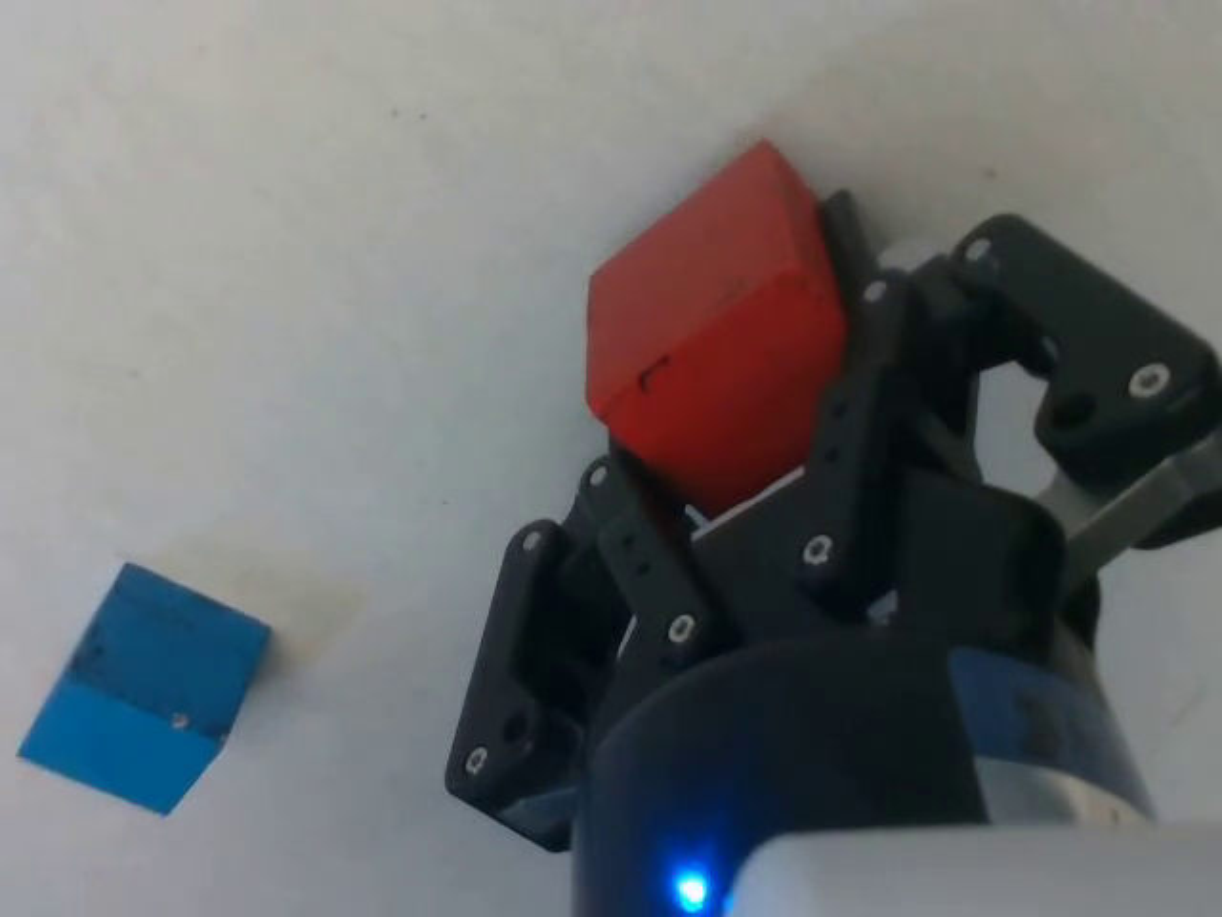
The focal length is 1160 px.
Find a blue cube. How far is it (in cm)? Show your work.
Location: (144, 686)
Edge pixels: (99, 789), (197, 593)
Size in the image = √((197 - 99)² + (789 - 593)²) = 219 px
Physical size ≈ 6.6 cm
Depth = focal length · physical size / size in the image = 1160 · 6.6 / 219 = 35.0 cm
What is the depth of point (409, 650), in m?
0.39
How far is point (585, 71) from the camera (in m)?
0.26
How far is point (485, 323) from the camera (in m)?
0.31
